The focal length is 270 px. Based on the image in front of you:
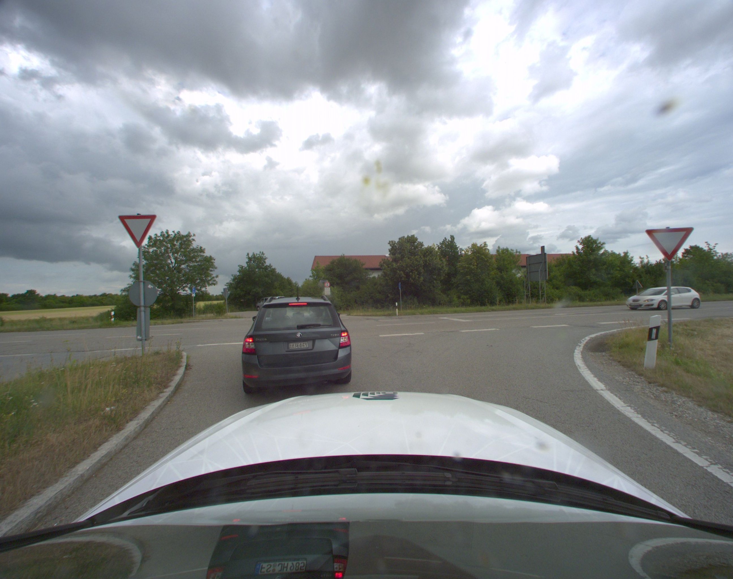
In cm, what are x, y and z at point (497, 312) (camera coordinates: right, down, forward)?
(961, 185, 2104)

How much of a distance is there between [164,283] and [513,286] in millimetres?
34861

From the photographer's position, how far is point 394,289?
3028 centimetres

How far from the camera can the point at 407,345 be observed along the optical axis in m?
7.82

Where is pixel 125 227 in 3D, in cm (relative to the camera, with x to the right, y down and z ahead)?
(-552, -133, 615)

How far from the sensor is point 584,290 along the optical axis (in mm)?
35829

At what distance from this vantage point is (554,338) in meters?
8.03

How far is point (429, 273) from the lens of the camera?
2989cm

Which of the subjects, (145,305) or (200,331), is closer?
(200,331)

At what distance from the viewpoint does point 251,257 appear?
4279cm

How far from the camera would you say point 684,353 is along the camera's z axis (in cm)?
573

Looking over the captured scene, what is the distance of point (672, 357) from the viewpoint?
17.2ft

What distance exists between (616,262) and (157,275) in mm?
49697

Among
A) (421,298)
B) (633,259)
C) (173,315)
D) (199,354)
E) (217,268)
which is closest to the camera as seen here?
(199,354)

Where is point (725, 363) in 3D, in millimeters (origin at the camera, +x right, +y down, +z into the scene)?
(6759, 1420, 5239)

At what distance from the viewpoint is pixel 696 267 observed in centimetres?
4126

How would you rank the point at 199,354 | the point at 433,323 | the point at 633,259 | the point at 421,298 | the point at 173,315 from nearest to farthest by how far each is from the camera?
1. the point at 199,354
2. the point at 433,323
3. the point at 173,315
4. the point at 421,298
5. the point at 633,259

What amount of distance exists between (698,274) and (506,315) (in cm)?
3936

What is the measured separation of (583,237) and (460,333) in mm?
37046

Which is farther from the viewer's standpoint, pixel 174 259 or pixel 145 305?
pixel 174 259

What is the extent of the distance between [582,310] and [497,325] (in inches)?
474

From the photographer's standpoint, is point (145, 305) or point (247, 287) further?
point (247, 287)

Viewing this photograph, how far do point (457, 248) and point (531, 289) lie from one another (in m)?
10.3
